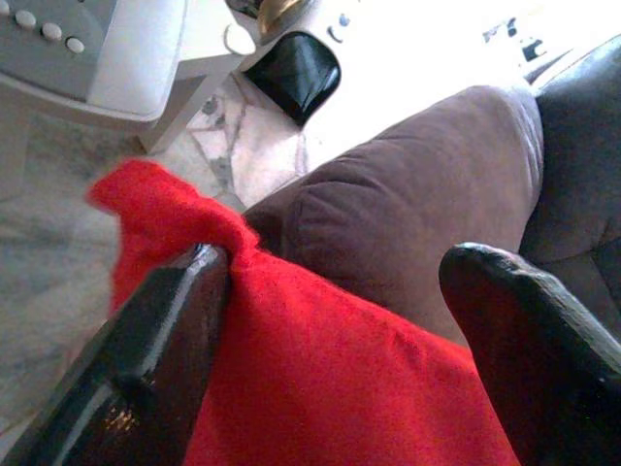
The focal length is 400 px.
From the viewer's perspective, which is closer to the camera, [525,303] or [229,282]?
[525,303]

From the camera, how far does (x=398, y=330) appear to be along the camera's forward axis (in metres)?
0.113

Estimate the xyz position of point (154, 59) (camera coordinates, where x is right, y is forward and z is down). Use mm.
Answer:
(-162, 389, -176)

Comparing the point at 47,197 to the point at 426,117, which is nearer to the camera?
the point at 426,117

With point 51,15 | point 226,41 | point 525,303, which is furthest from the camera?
point 226,41

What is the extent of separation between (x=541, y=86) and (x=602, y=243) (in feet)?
0.914

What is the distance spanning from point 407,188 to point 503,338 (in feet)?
0.816

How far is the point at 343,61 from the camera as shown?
0.857 m

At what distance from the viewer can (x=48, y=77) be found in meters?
0.320

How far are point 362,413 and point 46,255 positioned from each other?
2.188ft

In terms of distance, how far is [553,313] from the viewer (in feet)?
0.218

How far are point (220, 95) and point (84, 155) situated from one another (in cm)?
31.8

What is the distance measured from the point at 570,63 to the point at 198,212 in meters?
0.750

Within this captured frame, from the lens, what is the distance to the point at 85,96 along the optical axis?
34.1cm

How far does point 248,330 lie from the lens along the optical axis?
3.71 inches

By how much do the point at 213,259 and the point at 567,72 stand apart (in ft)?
2.447

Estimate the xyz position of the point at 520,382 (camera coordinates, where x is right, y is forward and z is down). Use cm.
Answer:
(3.8, 7.3, 2.7)

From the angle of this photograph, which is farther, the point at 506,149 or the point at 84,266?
the point at 84,266

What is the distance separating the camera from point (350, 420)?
0.097m

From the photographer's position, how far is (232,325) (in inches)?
3.72

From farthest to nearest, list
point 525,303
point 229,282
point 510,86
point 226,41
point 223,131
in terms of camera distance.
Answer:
point 223,131
point 510,86
point 226,41
point 229,282
point 525,303

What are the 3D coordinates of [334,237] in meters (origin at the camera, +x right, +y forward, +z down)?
(0.013, 0.282, 0.001)

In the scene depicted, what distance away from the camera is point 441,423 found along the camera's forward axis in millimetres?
102
